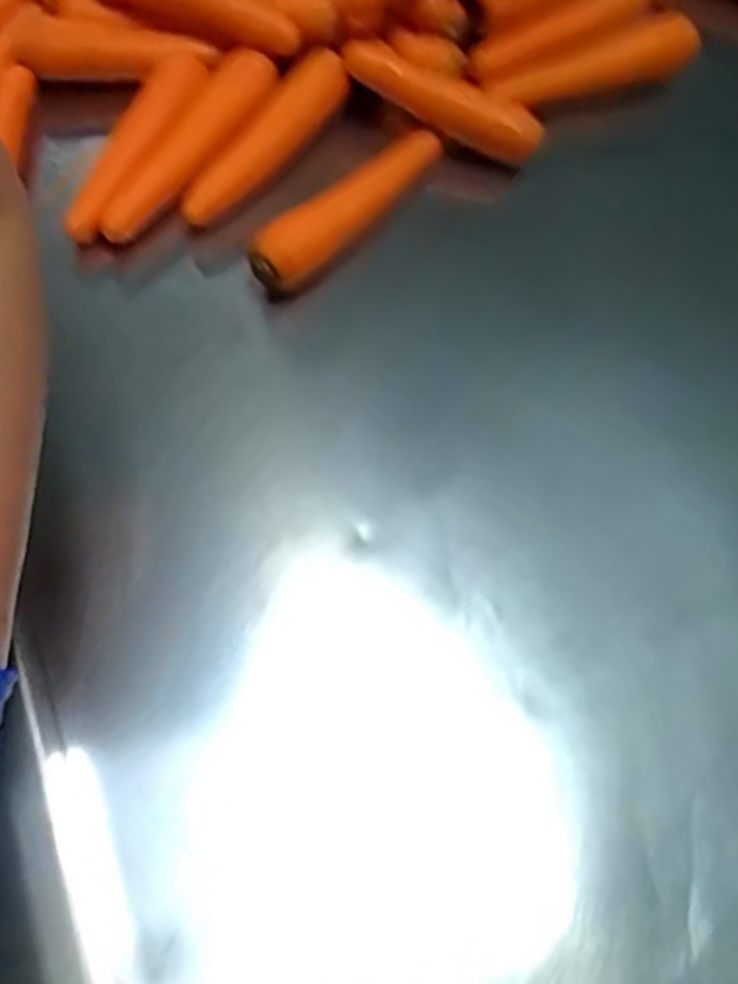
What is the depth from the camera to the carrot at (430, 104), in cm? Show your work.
Edges: (342, 57), (536, 146)
True size across the view ≈ 17.4 cm
Size in the image = √((536 - 342)² + (146 - 57)²) = 213 px
Focal length ≈ 810 px
Depth = focal length · true size / size in the image = 810 · 17.4 / 213 = 66.2 cm
